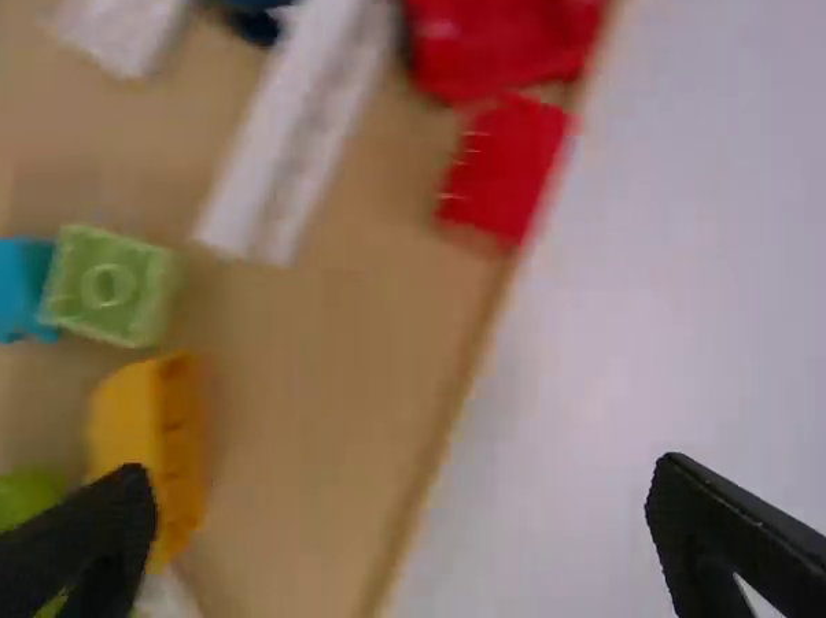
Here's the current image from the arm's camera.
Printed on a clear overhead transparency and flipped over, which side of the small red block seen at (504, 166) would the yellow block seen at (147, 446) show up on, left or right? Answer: Right
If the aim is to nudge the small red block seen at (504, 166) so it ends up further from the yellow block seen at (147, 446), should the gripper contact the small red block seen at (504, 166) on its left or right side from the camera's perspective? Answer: Left
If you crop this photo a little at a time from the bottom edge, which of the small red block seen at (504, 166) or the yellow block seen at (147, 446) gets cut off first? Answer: The yellow block
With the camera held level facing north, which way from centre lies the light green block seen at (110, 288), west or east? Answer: West
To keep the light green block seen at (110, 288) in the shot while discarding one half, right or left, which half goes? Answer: Right
